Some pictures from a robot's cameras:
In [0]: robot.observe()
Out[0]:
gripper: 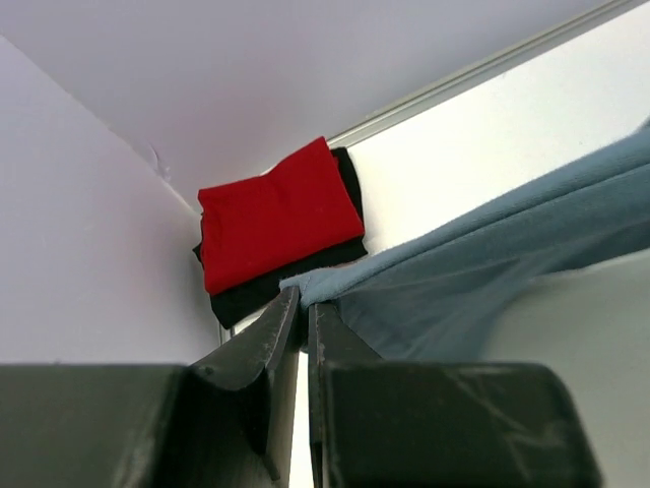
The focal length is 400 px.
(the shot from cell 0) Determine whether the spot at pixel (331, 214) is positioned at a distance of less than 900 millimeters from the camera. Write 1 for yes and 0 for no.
1
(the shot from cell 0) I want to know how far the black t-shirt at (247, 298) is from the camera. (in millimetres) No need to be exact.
636
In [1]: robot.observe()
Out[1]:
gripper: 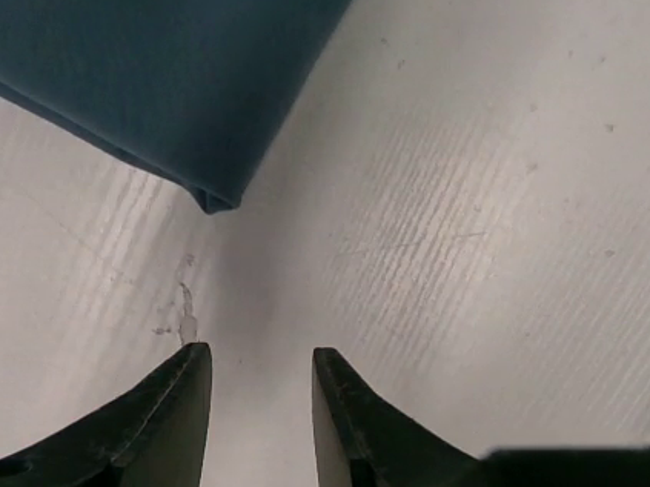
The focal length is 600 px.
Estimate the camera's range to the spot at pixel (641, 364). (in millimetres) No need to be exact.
209
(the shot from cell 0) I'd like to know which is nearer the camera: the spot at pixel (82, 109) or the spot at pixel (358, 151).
spot at pixel (82, 109)
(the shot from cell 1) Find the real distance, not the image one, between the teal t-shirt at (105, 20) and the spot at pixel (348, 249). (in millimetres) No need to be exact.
95
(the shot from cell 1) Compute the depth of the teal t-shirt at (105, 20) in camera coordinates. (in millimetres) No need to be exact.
159
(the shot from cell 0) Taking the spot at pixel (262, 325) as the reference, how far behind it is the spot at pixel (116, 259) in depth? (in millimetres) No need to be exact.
461
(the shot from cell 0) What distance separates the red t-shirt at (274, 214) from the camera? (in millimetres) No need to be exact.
650
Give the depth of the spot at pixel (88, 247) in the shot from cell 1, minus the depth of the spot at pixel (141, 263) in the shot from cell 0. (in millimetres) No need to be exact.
-432
